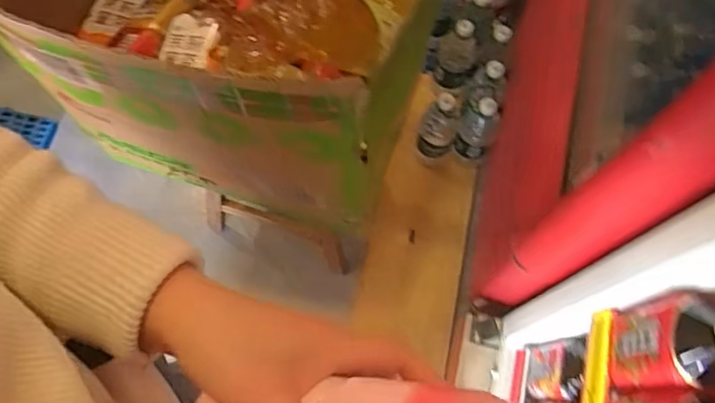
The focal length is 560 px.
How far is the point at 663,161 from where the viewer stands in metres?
0.517

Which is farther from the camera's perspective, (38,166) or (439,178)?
(439,178)

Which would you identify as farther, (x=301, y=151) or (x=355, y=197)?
(x=355, y=197)

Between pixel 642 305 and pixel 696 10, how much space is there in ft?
2.561

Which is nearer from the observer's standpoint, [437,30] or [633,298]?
[633,298]

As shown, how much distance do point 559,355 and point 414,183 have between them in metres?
0.577

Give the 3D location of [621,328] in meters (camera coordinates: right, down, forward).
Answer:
(0.299, 0.144, 0.634)

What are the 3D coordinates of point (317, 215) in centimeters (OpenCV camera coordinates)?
(-5.8, 2.0, 82.0)

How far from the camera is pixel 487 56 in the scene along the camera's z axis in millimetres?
1286

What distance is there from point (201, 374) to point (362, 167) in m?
0.391

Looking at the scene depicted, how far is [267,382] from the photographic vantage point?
0.270 meters

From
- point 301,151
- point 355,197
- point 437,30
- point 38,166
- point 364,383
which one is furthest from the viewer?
point 437,30

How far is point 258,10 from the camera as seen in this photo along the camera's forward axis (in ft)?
2.167

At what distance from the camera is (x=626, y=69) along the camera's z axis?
123.5 centimetres

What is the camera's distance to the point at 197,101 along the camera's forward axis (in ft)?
1.836

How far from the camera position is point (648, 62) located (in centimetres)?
120.4

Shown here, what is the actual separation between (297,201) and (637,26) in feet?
2.902

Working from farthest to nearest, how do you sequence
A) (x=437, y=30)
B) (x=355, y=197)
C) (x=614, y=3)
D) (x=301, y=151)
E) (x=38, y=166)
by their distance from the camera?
(x=437, y=30), (x=614, y=3), (x=355, y=197), (x=301, y=151), (x=38, y=166)

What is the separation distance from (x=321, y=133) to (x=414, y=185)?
79.4 centimetres

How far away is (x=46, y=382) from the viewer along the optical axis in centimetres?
23.9

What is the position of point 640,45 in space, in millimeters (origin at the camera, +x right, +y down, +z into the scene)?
(609, -335, 1207)

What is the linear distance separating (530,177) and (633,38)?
1.265ft

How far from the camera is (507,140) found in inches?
58.90
